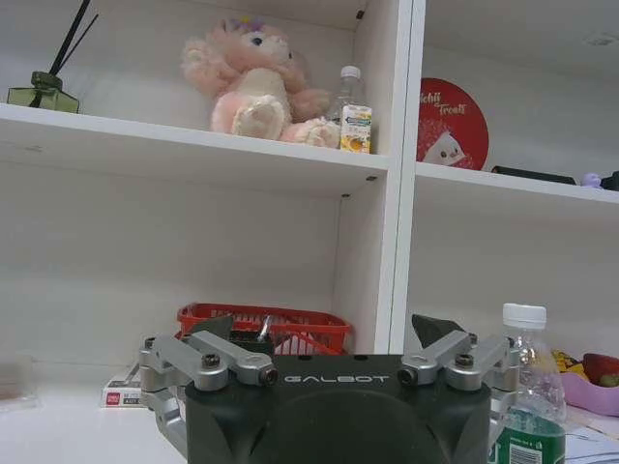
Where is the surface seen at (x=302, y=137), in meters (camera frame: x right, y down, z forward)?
(-0.001, -0.130, 0.502)

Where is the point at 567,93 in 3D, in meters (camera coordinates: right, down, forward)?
(0.562, -0.302, 0.792)

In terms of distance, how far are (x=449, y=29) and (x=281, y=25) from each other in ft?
1.018

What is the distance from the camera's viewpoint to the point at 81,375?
556mm

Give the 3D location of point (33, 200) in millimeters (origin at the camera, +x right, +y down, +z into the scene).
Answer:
(-443, -57, 616)

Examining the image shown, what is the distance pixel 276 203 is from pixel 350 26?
1.204ft

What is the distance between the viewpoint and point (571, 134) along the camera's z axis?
78.8 centimetres

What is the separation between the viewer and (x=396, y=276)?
1.521ft

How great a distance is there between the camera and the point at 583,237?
0.775 meters

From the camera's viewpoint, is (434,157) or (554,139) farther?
(554,139)

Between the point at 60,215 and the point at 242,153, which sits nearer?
the point at 242,153

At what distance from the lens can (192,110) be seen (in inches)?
26.18

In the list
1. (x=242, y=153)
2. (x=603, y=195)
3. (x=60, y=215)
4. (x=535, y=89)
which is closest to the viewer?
(x=242, y=153)

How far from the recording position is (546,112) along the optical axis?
30.79 inches

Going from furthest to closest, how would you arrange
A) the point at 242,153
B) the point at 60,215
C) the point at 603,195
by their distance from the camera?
the point at 60,215 → the point at 603,195 → the point at 242,153

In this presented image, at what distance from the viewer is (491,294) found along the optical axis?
0.735 m

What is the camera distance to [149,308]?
63.3cm

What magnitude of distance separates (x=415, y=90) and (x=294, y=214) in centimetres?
29.4

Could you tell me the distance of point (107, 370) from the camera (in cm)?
58.6

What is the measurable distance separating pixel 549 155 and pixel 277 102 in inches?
24.90

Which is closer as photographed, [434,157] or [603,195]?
[603,195]

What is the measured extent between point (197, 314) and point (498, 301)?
0.570 meters

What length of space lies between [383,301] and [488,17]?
0.547 meters
